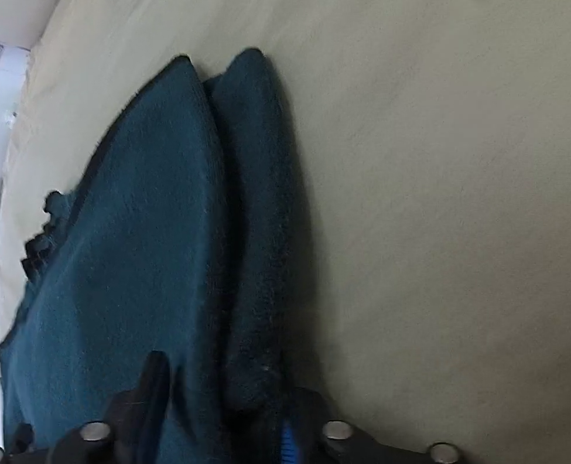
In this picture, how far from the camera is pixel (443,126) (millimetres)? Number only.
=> 83
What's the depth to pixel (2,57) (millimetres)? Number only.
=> 1186
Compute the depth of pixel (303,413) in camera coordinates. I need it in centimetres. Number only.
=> 8.3
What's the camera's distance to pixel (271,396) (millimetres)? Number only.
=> 91
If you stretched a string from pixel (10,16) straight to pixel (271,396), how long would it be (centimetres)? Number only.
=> 165.3
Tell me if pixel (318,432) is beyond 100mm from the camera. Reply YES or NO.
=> NO
